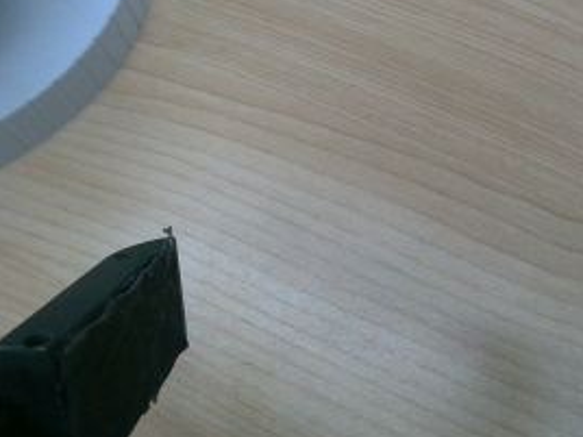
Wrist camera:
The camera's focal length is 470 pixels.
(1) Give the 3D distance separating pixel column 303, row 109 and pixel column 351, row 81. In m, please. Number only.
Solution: 0.020
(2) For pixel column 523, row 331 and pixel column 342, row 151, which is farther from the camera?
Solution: pixel column 342, row 151
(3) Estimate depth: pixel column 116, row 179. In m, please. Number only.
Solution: 0.157
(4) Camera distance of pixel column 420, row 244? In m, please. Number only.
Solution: 0.135
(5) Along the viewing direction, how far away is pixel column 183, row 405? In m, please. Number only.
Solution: 0.124
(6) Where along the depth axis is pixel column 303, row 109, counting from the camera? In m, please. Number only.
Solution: 0.160
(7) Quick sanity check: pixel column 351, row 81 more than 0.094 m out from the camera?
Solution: yes
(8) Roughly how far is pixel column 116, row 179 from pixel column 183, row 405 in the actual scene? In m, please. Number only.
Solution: 0.074
